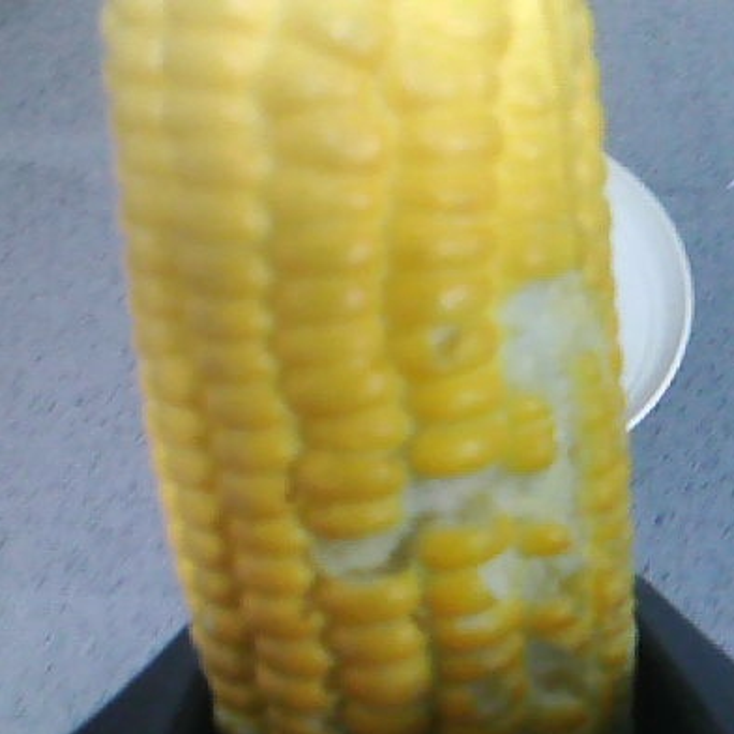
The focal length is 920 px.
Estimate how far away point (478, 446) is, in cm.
7.9
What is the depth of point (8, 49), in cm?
54.5
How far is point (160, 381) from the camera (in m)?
0.08
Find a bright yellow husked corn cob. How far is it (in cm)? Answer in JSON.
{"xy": [366, 220], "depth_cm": 7.2}
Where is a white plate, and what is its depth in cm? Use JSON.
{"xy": [654, 276], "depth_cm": 46.0}
